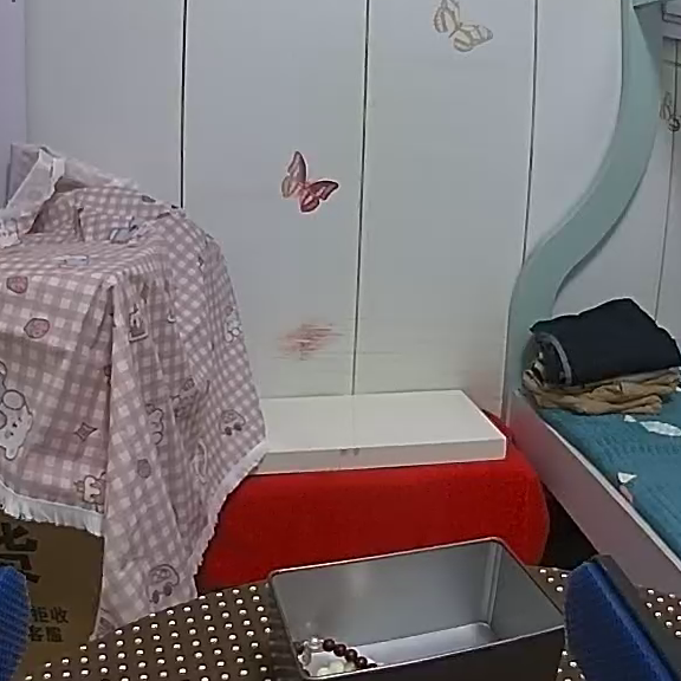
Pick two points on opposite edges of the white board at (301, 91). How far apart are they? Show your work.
Real span ≈ 39.8 cm
Endpoints: (185, 88), (365, 93)
Apparent span = sqrt((365 - 185)^2 + (93 - 88)^2) = 180 px
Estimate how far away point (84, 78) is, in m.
1.481
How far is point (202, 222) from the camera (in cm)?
161.3
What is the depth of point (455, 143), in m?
1.608
